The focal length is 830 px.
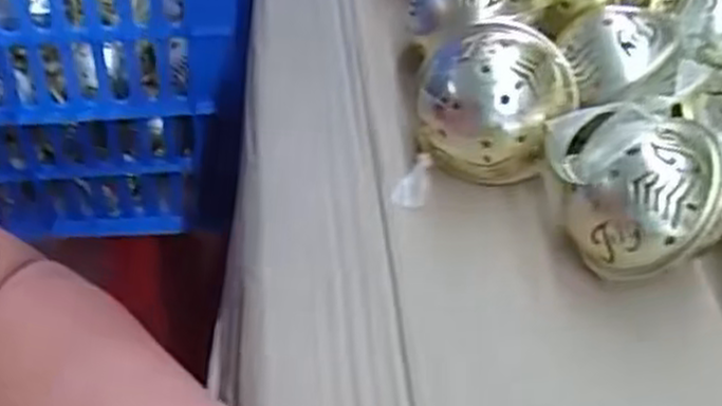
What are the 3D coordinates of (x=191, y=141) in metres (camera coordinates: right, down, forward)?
(-0.122, -0.045, 0.591)

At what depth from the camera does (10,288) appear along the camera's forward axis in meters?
0.291

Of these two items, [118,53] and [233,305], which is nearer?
[233,305]

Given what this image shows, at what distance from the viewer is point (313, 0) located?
0.445m

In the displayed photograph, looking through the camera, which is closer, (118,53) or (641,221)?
(641,221)

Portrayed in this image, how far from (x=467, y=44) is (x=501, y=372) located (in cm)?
12.5

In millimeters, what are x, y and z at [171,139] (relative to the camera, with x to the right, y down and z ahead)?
(-137, -46, 592)

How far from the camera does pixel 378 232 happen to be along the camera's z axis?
31.2 cm

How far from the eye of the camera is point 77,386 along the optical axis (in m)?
0.247

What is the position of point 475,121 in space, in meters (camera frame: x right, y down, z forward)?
(0.043, -0.031, 0.327)

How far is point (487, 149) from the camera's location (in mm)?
321

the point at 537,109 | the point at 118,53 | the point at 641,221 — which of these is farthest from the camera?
the point at 118,53

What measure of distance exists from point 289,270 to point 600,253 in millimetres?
113

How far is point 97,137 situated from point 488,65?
1.212ft

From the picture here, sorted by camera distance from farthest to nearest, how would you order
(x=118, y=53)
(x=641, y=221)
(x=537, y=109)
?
(x=118, y=53)
(x=537, y=109)
(x=641, y=221)

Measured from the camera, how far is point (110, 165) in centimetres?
58.7

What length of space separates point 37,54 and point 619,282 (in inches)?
15.04

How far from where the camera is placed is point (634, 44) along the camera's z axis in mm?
334

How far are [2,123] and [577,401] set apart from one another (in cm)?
39.7

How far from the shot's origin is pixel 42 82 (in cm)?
53.4

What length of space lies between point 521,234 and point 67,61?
12.87 inches

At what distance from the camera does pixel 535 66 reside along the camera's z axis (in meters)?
0.324
